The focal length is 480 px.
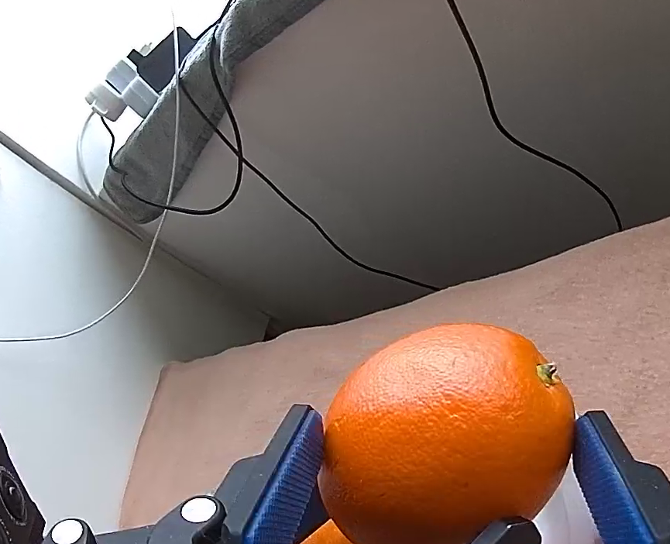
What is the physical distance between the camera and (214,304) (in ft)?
2.199

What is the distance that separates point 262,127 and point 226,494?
346mm

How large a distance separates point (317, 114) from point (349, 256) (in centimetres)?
17.7

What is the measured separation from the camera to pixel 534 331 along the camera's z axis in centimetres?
21.7

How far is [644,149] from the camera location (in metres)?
0.291

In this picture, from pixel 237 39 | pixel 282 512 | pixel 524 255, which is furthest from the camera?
pixel 524 255

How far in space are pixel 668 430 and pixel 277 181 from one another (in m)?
0.374

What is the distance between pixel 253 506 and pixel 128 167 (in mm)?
485

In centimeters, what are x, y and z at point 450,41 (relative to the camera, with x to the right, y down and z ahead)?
(6.8, -15.2, 28.0)

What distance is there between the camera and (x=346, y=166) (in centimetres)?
39.8

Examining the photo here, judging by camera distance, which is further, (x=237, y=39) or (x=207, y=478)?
(x=207, y=478)

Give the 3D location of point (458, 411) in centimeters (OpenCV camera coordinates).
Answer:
(2.6, 2.9, 9.5)

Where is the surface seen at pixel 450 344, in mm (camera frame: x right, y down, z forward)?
(27, 17, 109)

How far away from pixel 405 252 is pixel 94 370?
0.397 meters

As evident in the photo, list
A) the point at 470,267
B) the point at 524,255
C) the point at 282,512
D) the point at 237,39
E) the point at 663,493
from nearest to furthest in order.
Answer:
the point at 663,493, the point at 282,512, the point at 237,39, the point at 524,255, the point at 470,267

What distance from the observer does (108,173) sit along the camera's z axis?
1.674 ft

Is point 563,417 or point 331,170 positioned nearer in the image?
point 563,417

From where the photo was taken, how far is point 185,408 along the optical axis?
48.3 cm

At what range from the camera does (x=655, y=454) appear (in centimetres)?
14.2

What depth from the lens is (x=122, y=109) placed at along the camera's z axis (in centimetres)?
46.6

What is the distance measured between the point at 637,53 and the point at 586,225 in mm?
173

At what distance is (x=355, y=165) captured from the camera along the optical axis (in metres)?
0.393

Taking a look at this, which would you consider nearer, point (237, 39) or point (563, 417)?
point (563, 417)
